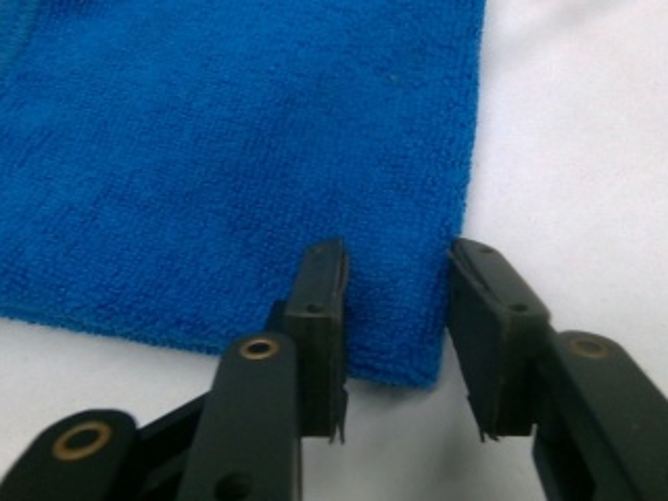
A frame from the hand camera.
From the viewpoint of this photo, the cloth at (222, 157) is 12 centimeters away.
From the viewpoint of this photo, the surface at (19, 138) is 13 centimeters away.
From the viewpoint of this photo, the surface at (209, 216) is 12 centimeters away.
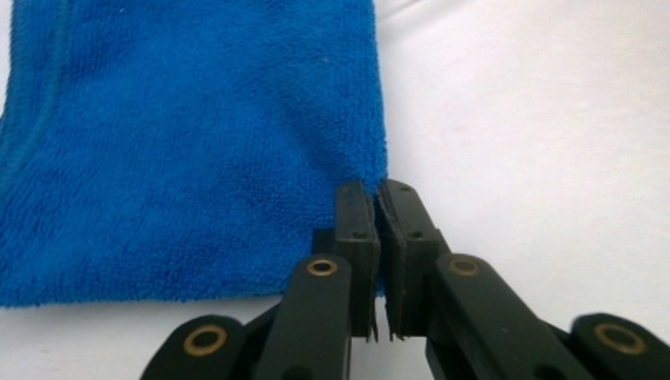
From the viewpoint of this photo, the surface at (471, 102) is 16 centimeters away.
From the viewpoint of this photo, the blue cloth at (189, 146) is 15 centimeters away.
From the viewpoint of this photo, the surface at (470, 20) is 18 centimeters away.
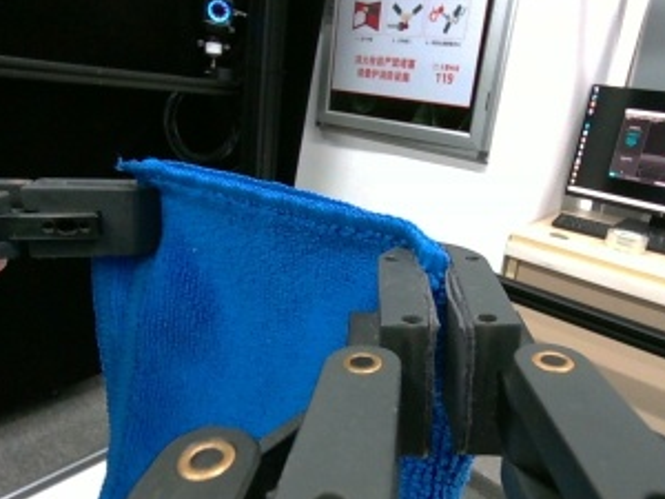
From the viewpoint of this photo, the cloth at (249, 322) is 17 centimeters away.
From the viewpoint of this photo, the surface at (320, 307) is 14 centimeters away.
From the viewpoint of this photo, the surface at (561, 185) is 153 centimeters away.
